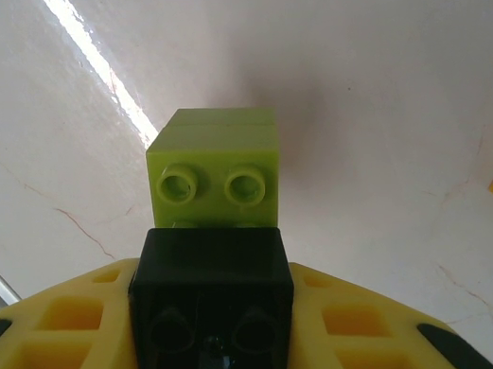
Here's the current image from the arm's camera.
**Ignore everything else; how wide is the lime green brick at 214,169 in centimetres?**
The lime green brick at 214,169: about 3.1 cm.

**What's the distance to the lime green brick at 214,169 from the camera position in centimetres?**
Its depth is about 8.7 cm.

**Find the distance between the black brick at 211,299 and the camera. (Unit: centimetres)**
Roughly 7.2 cm from the viewpoint.

